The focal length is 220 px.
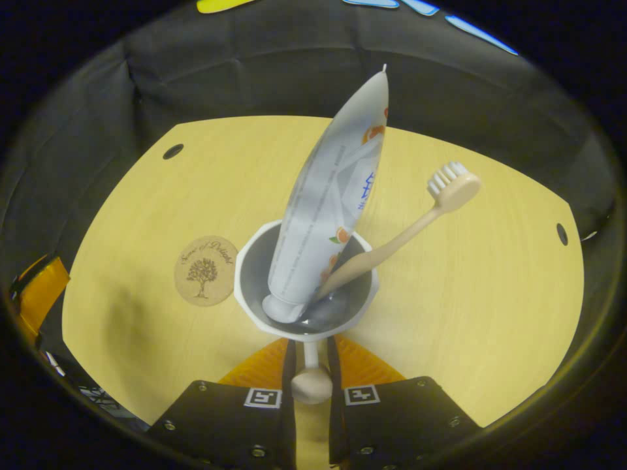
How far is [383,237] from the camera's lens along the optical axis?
230mm

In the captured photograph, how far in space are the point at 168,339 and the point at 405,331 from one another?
25.6cm

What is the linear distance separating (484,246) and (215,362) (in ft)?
1.121

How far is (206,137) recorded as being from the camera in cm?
36.8

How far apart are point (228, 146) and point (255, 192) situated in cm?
15.3

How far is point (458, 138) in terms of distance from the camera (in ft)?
1.156

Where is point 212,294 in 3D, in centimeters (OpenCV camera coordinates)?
(-10.7, 6.9, 20.2)

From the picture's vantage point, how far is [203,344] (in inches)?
6.76

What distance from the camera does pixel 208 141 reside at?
35.8cm

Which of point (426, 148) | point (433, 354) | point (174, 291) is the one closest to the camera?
point (433, 354)

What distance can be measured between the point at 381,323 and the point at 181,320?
0.696ft

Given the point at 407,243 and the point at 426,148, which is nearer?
the point at 407,243

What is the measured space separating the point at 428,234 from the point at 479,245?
75 millimetres

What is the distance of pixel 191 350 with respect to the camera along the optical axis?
0.549ft

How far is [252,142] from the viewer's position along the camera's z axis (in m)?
0.333

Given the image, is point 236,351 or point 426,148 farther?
point 426,148

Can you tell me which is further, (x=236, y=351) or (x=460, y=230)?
(x=460, y=230)

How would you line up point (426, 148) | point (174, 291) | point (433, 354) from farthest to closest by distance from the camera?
1. point (426, 148)
2. point (174, 291)
3. point (433, 354)

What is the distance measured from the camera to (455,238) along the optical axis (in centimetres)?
21.9

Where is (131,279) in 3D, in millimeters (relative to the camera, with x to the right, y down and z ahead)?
(-262, 64, 220)

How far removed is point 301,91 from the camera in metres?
0.400

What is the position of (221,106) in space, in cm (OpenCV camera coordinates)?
(-26.5, -44.9, 49.2)

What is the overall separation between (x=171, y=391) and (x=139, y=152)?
3.476 feet
